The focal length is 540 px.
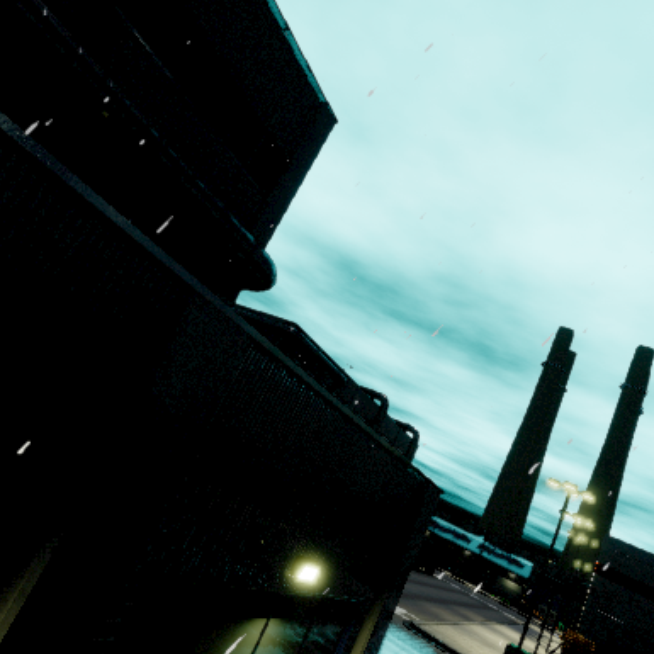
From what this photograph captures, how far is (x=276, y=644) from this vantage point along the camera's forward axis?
8.15 metres

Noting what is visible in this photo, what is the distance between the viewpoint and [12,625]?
4.01 metres

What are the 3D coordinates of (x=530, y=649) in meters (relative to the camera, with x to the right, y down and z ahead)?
(15.69, 24.85, 42.95)

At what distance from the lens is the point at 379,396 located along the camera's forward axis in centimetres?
6454

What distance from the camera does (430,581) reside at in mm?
63446

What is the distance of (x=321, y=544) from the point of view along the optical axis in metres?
8.27

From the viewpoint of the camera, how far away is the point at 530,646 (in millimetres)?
45506

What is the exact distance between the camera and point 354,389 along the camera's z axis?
60.0 metres

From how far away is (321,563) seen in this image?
8.43m

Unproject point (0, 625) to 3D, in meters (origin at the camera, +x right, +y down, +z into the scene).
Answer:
(-2.35, 2.15, 3.98)

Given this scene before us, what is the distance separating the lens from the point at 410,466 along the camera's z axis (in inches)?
385

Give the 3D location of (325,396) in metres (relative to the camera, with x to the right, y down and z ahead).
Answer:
(-0.02, 0.86, 6.73)
